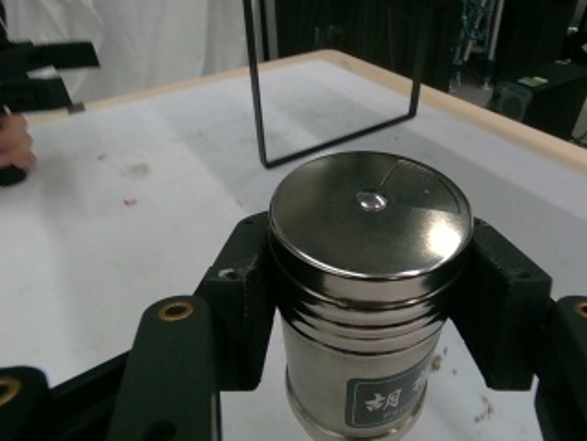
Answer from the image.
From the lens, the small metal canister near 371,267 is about 2.7 in away.
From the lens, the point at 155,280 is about 11.1 in away.
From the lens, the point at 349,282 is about 2.7 in away.
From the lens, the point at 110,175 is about 15.4 in away.
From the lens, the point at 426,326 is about 3.0 in away.
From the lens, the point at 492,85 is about 89.7 in away.
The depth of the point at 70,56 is 14.8 in.
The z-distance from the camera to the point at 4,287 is 11.2 in.
